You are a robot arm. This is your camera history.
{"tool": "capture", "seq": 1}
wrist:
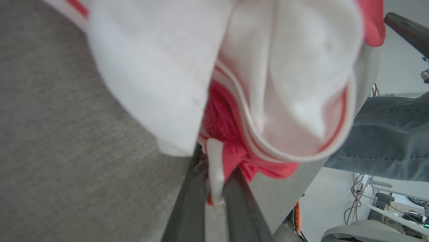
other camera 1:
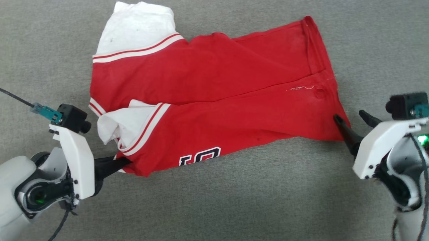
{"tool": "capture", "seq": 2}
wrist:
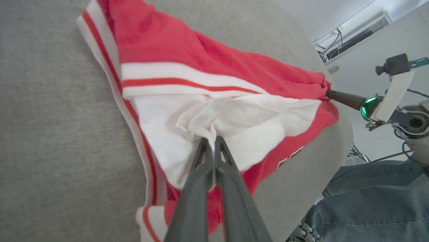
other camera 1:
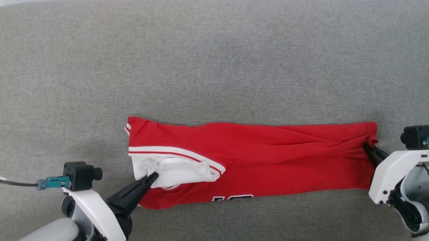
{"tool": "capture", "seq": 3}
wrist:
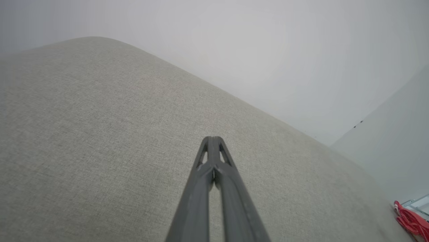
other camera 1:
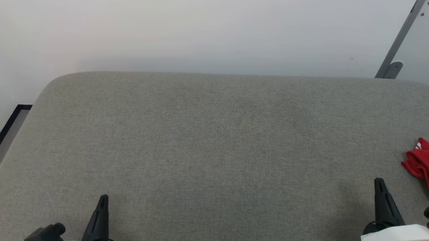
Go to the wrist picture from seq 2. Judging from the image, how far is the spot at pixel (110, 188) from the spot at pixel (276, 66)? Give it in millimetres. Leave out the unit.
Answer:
247
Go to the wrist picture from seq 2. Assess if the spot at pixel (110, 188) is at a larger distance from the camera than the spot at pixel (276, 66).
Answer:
Nope.
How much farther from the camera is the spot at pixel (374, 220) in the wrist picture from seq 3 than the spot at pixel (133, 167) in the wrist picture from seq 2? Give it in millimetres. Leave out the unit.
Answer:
225
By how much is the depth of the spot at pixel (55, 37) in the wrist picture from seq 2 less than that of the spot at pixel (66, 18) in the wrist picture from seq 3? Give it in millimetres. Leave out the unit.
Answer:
489
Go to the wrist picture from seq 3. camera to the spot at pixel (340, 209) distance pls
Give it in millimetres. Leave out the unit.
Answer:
301
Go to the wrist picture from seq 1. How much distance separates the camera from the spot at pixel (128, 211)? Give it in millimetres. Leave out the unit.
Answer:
84
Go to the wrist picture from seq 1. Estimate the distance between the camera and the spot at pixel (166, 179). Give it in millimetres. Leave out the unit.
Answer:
92
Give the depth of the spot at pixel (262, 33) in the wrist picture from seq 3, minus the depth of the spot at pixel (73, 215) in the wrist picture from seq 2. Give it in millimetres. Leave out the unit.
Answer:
481
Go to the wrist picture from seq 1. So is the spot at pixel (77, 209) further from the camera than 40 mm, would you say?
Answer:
Yep.
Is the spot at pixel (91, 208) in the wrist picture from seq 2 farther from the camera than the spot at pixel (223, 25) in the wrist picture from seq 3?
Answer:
Nope.
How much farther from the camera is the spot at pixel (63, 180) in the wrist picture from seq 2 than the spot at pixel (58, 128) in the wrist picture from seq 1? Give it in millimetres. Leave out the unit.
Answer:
21
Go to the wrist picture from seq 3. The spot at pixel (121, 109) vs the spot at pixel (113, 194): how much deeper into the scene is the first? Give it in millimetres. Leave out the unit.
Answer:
82
